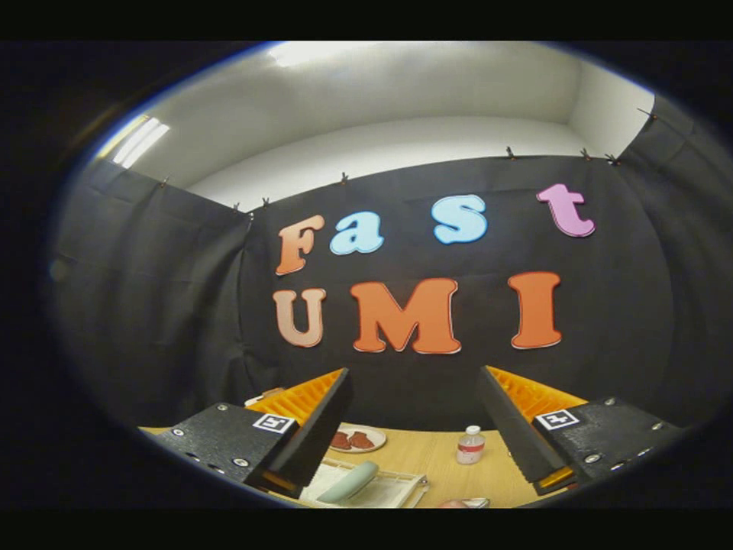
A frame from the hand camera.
the wooden table located at (x=439, y=466)-pixel (x=336, y=208) closer to camera ... wooden table located at (x=439, y=466)
lens-to-small round dish located at (x=357, y=440) distance (m) ... 0.598
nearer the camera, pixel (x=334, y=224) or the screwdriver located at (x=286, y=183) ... not in the image
Euclidean pixel (x=416, y=387)–pixel (x=569, y=331) (m) ... 0.505
pixel (x=579, y=279) distance from viewpoint (m) ... 0.541
